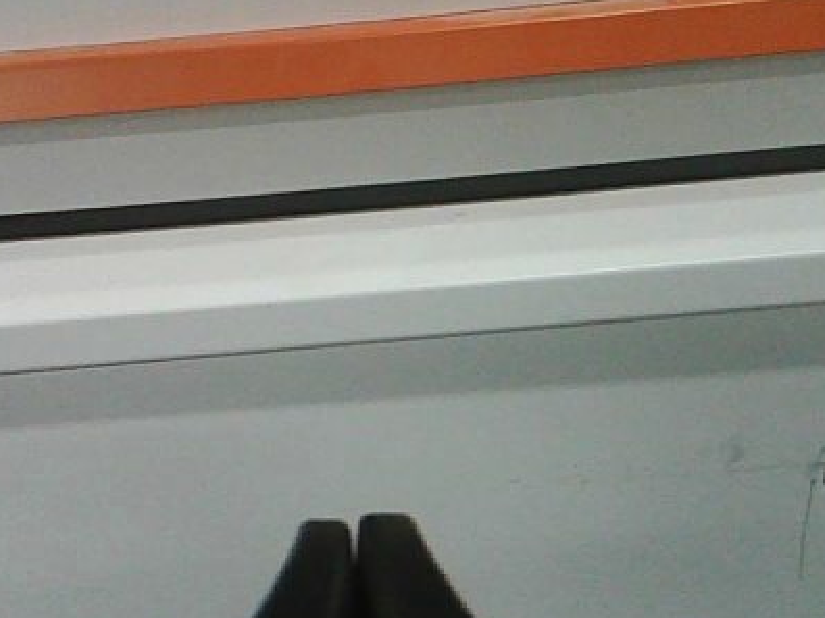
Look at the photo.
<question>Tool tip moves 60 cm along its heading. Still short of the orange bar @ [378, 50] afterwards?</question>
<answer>No.</answer>
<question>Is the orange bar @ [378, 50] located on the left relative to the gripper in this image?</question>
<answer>No.</answer>
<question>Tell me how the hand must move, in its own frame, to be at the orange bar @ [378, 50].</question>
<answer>1.4 cm to the right; 3.0 cm up; 26.9 cm forward.</answer>
